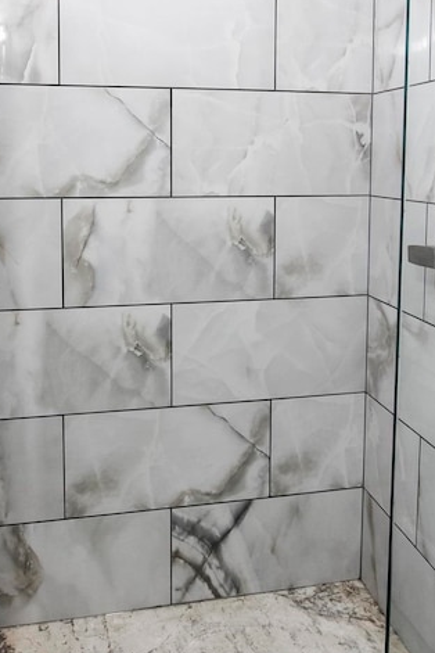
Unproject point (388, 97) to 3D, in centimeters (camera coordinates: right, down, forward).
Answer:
(45, -61, 156)

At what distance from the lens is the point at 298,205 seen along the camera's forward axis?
1671 mm

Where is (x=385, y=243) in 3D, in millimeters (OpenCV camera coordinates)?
(455, -234, 1679)

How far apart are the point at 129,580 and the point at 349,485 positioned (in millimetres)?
666

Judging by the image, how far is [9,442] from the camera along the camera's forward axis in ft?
5.44

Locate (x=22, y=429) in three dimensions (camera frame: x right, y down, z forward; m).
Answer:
(-0.50, 0.25, 1.66)

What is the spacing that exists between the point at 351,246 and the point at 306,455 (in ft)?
1.99

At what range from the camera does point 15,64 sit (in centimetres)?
140

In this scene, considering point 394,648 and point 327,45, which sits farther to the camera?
point 327,45

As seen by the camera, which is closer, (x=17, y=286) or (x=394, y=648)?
(x=394, y=648)

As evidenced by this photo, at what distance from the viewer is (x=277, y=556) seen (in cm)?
193

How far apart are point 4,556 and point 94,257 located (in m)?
0.81

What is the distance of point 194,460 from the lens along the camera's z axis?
1786 millimetres

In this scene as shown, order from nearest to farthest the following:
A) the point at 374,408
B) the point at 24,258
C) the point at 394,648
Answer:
the point at 394,648
the point at 24,258
the point at 374,408

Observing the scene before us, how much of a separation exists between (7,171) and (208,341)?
687 millimetres

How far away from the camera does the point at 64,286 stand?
1578 millimetres

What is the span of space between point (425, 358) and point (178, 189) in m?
0.83

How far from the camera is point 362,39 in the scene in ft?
5.23

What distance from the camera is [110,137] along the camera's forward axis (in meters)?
1.50

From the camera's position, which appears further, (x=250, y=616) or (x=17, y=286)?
(x=250, y=616)

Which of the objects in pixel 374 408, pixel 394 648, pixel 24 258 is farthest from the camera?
pixel 374 408

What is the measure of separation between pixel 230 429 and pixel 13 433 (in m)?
0.57

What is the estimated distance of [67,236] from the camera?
154 centimetres
